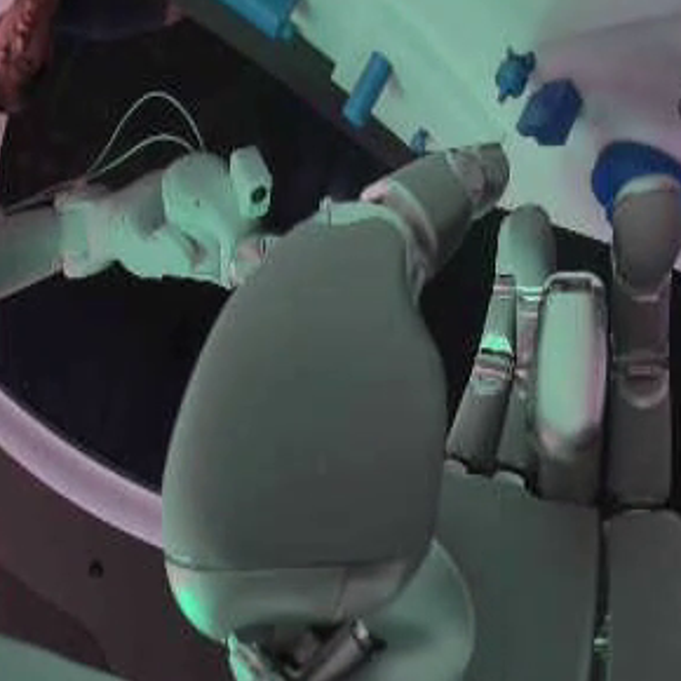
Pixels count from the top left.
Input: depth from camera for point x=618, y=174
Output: 9.1 centimetres
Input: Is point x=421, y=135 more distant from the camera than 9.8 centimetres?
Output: yes
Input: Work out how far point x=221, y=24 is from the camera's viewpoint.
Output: 39.6 centimetres
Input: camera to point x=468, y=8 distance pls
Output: 8.9 centimetres
